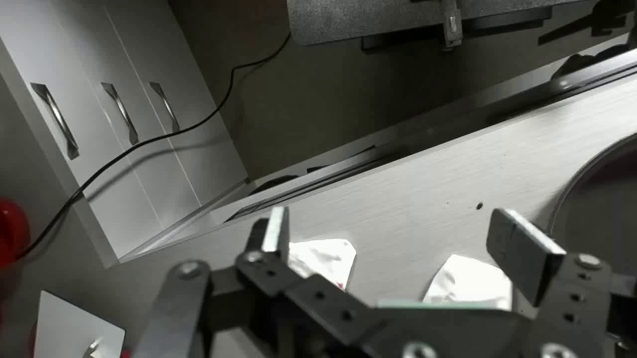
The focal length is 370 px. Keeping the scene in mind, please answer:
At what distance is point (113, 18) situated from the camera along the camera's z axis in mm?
1165

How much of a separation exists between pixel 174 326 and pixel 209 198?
1320mm

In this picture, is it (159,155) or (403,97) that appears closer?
(159,155)

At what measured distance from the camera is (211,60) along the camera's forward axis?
1.659m

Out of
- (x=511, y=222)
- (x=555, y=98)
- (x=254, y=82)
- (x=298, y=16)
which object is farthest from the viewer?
(x=254, y=82)

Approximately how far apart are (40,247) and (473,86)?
1.470m

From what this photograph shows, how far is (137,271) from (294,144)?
99.8 centimetres

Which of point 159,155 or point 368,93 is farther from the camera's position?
point 368,93

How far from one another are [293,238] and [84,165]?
56.0cm

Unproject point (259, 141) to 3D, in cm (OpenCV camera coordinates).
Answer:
(-27.5, -18.0, 170.1)

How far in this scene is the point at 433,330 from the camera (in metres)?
0.088

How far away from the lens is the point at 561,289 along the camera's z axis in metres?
0.096

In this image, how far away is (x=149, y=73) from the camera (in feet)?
4.135

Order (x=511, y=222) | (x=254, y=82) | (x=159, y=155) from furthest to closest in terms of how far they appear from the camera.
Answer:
(x=254, y=82) → (x=159, y=155) → (x=511, y=222)

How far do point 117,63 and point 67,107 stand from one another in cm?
29.8

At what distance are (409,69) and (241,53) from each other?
73.6 cm

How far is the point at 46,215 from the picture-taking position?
843mm

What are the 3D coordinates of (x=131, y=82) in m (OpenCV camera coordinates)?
(-0.585, -0.304, 1.140)

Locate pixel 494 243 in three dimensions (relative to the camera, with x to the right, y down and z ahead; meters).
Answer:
(0.076, 0.028, 0.157)

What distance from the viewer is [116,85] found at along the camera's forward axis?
106.4cm

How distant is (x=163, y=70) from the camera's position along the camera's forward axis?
53.40 inches

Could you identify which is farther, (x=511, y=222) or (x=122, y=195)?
(x=122, y=195)

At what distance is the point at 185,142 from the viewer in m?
1.332
